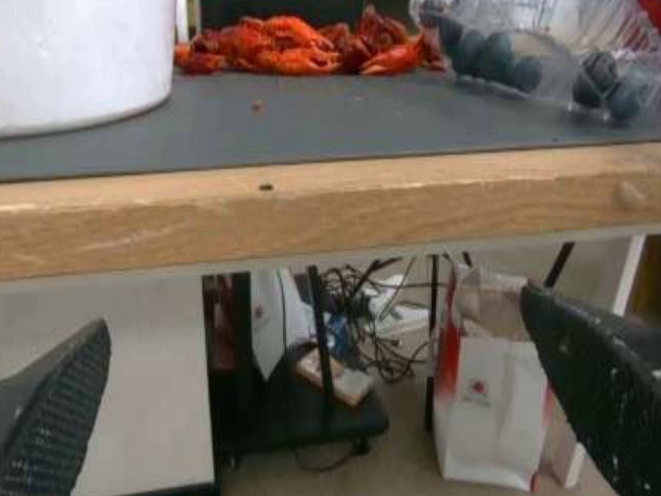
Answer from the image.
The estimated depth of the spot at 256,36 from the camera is 48 centimetres.
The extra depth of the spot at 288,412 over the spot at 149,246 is 106 centimetres.
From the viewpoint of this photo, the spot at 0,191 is 19 centimetres away.
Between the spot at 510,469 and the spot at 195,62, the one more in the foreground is the spot at 195,62.
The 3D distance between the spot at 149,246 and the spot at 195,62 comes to 31 centimetres.
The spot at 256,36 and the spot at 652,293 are 183 centimetres apart.
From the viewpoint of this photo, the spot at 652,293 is 185 centimetres away.
